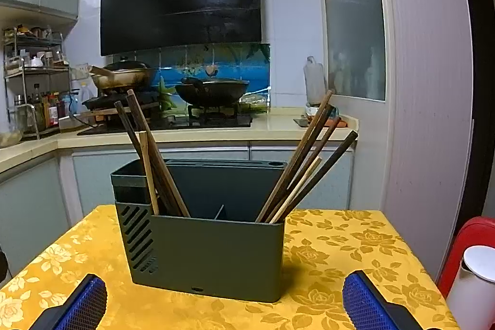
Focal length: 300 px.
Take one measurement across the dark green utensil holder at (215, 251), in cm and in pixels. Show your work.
Physical span ~ 17.5 cm
Opposite edges: (195, 293), (198, 160)
Span in the image = sqrt((198 - 195)**2 + (293 - 160)**2) = 133 px
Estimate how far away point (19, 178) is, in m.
0.88
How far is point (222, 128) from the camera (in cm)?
108.2
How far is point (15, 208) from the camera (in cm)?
86.1
